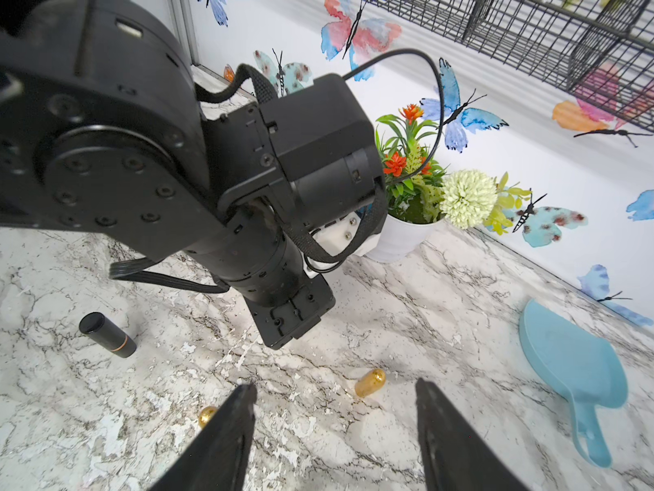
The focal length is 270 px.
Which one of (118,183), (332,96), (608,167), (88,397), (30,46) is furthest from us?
(608,167)

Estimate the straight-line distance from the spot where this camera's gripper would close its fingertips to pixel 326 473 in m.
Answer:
0.25

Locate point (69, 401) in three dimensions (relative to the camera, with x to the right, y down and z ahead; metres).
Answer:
(-0.259, 0.145, 0.277)

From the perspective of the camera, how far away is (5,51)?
0.203 ft

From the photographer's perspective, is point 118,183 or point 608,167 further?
point 608,167

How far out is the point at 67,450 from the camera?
0.844 feet

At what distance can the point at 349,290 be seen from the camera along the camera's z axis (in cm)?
40.1

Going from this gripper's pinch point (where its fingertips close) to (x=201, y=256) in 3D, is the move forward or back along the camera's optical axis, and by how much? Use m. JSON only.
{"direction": "forward", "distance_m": 0.052}

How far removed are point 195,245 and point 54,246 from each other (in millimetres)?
368

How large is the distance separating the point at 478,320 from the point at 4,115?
1.578 ft

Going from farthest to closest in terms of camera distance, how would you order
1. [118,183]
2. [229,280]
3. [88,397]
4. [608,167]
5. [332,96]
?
[608,167], [88,397], [229,280], [332,96], [118,183]

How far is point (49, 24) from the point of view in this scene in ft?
0.23

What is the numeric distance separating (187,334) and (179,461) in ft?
0.99

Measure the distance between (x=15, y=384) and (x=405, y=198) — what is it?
47.4 cm

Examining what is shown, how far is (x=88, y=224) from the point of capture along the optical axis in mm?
94

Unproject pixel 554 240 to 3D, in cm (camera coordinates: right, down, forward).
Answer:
(40.2, -0.9, 48.5)

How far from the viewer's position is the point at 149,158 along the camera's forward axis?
0.08 metres

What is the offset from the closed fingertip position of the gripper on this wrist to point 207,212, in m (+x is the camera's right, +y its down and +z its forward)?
(-0.050, -0.063, 0.019)

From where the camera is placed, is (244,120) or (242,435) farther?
(244,120)

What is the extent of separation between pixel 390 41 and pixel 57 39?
0.49 meters

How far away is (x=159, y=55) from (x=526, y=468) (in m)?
0.47

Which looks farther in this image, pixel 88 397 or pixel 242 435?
pixel 88 397

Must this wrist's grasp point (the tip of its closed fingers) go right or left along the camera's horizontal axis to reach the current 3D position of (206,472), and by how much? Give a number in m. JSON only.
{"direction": "left", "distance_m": 0.030}

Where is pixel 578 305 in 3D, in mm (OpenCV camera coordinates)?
(423, 94, 461)

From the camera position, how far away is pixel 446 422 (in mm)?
76

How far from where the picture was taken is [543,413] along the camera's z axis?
1.163ft

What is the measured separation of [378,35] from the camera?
1.474 feet
